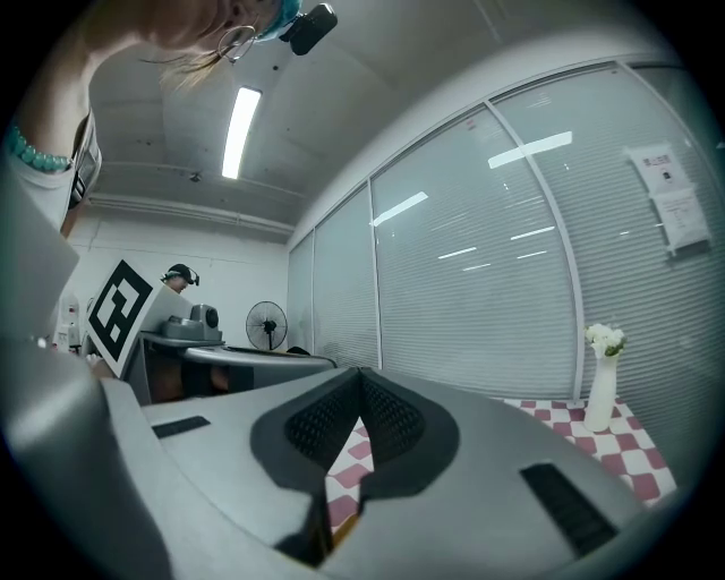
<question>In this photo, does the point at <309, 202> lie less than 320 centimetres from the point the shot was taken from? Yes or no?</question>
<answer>Yes.</answer>
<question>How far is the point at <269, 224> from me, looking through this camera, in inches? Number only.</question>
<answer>100.1</answer>
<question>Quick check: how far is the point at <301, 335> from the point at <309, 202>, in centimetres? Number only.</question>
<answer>198.6</answer>
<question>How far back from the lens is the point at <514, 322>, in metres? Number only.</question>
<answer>0.583</answer>
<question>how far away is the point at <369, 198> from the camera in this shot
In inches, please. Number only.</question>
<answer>53.1</answer>
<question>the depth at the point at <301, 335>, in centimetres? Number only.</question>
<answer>220.8</answer>
